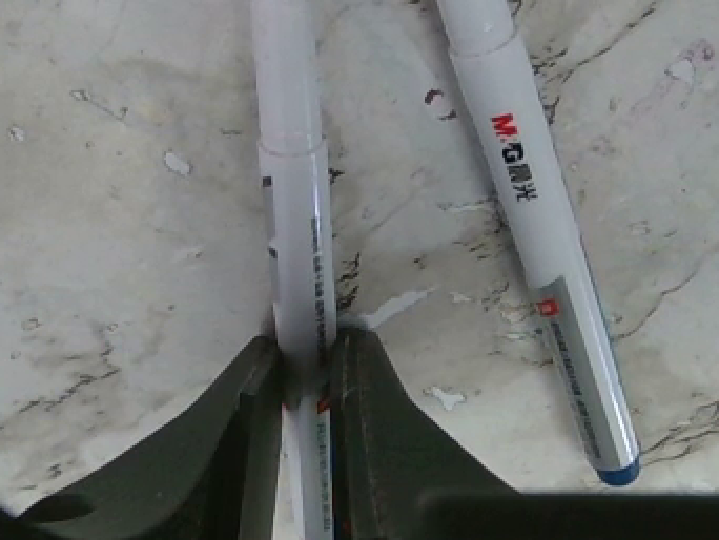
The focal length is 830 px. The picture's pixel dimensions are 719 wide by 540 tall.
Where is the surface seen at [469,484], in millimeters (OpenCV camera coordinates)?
(11, 21, 81)

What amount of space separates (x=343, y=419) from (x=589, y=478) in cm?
9.6

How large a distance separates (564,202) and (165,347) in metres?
0.074

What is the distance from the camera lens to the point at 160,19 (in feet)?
0.362

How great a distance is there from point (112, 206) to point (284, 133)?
32mm

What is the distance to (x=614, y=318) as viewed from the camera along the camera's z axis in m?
0.150

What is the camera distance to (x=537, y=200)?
121 millimetres

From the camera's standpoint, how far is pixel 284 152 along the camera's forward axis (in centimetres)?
11.8

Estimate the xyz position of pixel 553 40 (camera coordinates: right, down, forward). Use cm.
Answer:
(2.7, -3.2, 11.6)

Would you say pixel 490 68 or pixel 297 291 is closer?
pixel 490 68

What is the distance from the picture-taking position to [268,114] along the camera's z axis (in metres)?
0.115

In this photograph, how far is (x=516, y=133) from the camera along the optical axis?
4.46 inches

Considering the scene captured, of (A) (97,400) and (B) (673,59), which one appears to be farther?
(A) (97,400)

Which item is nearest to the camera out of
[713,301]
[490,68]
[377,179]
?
[490,68]

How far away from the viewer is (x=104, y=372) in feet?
0.498

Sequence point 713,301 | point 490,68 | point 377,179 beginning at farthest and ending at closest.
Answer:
point 713,301 > point 377,179 > point 490,68

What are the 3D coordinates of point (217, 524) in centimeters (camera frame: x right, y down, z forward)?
(-1.3, 2.3, 7.4)

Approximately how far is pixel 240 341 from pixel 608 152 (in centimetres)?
7.1

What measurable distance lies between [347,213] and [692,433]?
92 mm

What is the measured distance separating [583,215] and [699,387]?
0.052m

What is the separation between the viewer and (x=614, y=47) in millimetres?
117

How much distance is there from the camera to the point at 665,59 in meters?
0.118

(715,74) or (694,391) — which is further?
(694,391)
